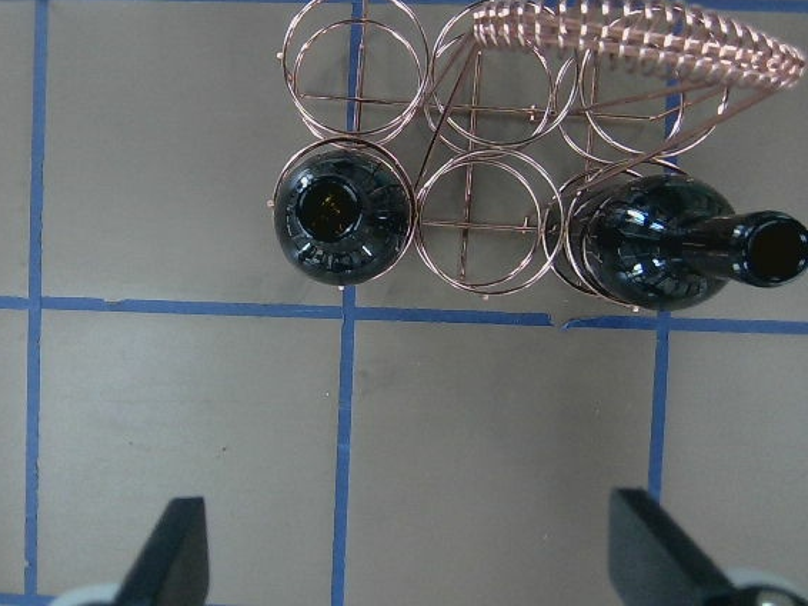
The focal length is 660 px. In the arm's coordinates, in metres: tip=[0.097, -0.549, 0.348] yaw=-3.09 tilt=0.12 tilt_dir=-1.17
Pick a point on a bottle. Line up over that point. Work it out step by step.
Bottle: at (660, 242)
Going straight down, the gripper lands at: (391, 347)
Gap right in the picture: about 0.128 m
Gap up in the picture: about 0.070 m
Picture right, in the arm's axes = (cos(yaw), sin(yaw)) = (cos(-3.09), sin(-3.09)) = (-0.999, -0.052)
Picture up, in the arm's axes = (-sin(yaw), cos(yaw)) = (0.052, -0.999)
Move = gap right * picture right + gap up * picture up = 0.128 * (-0.999, -0.052) + 0.070 * (0.052, -0.999) = (-0.124, -0.077) m
Target = tip + move = (0.097, -0.549) + (-0.124, -0.077) = (-0.027, -0.626) m
Distance to move = sqrt((-0.124)^2 + (-0.077)^2) = 0.146 m
Already lined up (within 0.02 m)? 0.146 >= 0.02, so no
